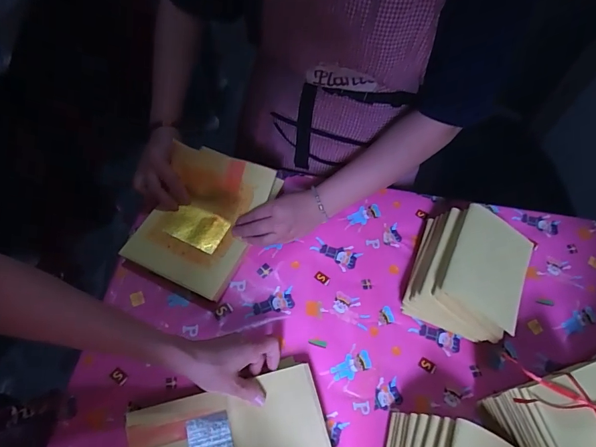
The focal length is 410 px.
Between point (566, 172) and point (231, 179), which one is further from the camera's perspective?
point (566, 172)

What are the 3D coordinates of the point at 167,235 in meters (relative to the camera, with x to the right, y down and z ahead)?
(-0.198, 0.019, 0.616)

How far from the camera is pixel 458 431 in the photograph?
1.417ft

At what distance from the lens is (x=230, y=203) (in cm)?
63.3

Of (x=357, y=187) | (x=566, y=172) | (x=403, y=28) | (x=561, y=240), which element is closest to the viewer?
(x=403, y=28)

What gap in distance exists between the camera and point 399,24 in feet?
1.561

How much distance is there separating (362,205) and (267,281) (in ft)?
0.682

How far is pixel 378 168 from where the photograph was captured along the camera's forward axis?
22.99 inches

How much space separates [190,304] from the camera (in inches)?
23.32

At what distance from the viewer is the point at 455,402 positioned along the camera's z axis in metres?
0.550

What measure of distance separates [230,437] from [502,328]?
370 millimetres

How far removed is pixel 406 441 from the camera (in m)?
0.482

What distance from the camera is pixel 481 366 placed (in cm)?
57.9

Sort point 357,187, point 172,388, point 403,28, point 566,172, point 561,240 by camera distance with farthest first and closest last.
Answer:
1. point 566,172
2. point 561,240
3. point 357,187
4. point 172,388
5. point 403,28

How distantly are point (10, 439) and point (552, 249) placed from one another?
2.557 ft

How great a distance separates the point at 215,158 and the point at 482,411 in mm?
511

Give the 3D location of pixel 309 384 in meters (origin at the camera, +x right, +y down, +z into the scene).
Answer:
(0.014, 0.207, 0.521)

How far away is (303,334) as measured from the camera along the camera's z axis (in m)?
0.582

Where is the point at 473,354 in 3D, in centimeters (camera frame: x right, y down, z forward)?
(25.3, 19.0, 58.5)

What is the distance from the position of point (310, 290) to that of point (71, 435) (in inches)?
14.06

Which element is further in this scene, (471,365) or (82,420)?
(471,365)

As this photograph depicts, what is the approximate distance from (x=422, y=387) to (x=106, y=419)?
0.417 m

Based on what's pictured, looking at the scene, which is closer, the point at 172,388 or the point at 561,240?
the point at 172,388
